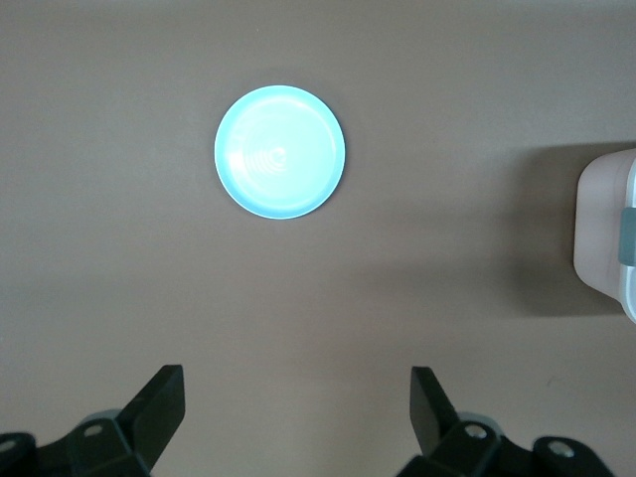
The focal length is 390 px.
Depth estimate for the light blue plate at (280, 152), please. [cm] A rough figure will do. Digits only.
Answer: 55
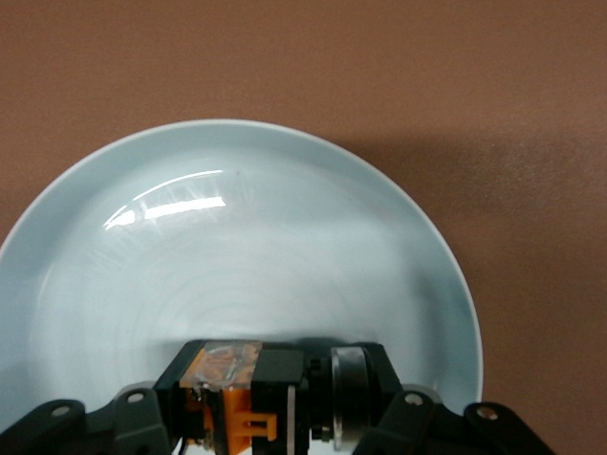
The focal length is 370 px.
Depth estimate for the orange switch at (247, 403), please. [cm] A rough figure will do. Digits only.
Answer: 12
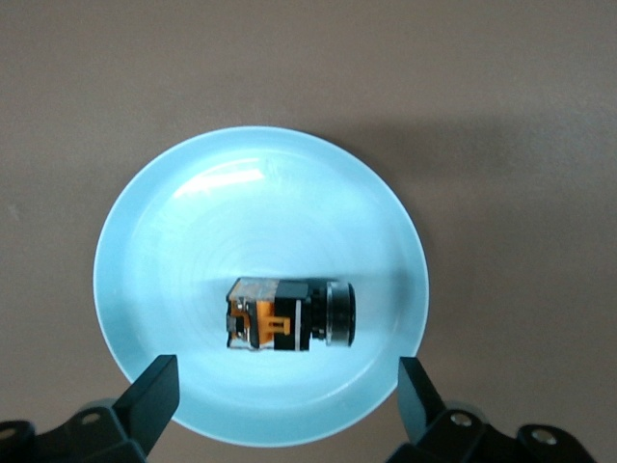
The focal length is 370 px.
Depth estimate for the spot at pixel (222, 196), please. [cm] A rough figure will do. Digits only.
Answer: 21
